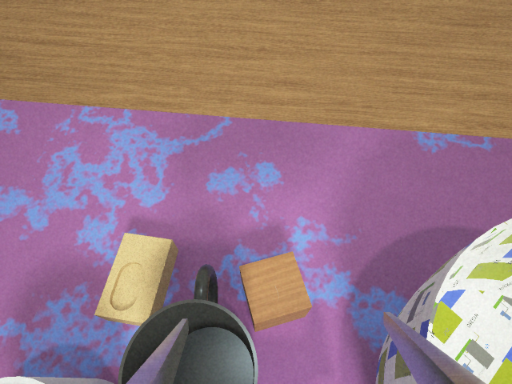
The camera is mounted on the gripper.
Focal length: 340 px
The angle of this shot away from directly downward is 29 degrees.
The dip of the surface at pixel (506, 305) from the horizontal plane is 0 degrees.
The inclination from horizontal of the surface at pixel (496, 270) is 80 degrees.
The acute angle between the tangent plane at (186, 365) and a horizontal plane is 0 degrees.
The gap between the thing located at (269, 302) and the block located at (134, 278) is 6.9 centimeters.
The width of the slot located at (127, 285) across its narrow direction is 2.3 centimeters.
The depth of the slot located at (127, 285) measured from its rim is 0.5 centimeters.
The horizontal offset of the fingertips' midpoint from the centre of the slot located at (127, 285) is 13.7 centimeters.
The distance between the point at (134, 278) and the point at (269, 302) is 12.6 centimeters.
